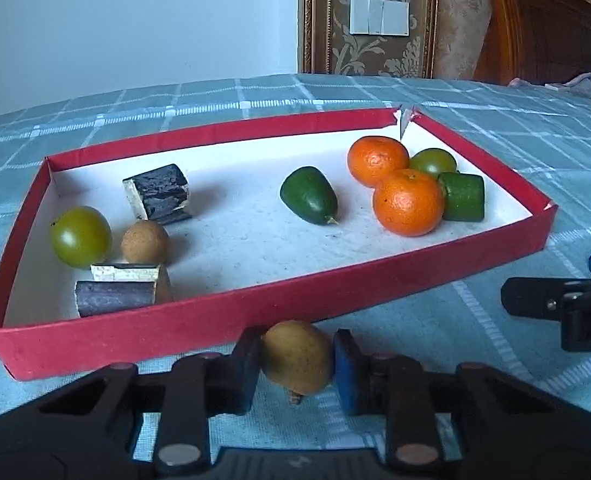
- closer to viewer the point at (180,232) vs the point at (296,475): the point at (296,475)
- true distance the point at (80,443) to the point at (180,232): 7.2 inches
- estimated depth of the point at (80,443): 2.3 inches
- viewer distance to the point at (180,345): 6.2 inches
